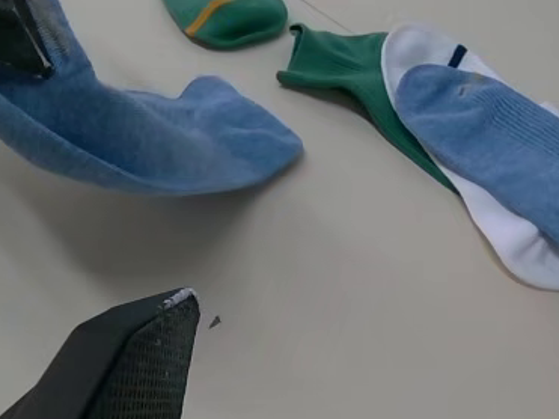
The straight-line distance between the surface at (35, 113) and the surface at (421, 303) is 6.4 in.
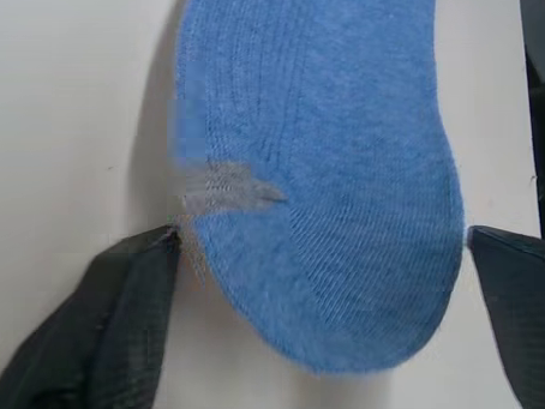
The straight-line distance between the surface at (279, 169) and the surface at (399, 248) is 1.3 in.
